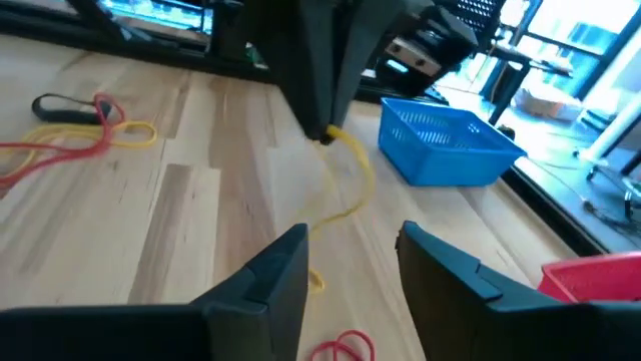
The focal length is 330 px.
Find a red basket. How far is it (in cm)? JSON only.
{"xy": [602, 277], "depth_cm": 24.8}
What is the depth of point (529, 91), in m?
3.82
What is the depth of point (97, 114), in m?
0.29
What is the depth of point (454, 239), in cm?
30.4
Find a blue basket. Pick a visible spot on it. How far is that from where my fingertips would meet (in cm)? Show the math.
Where the fingertips would meet: pixel (358, 236), depth ≈ 10.9 cm
Blue basket: pixel (446, 149), depth ≈ 32.4 cm
Forward = object depth - fingertip depth = 32.4 - 10.9 = 21.5 cm
Right of the fingertips ≈ 10.9 cm
Down from the fingertips ≈ -4.9 cm
Distance = √(forward² + right² + down²) = √(21.5² + 10.9² + (-4.9)²) = 24.6 cm
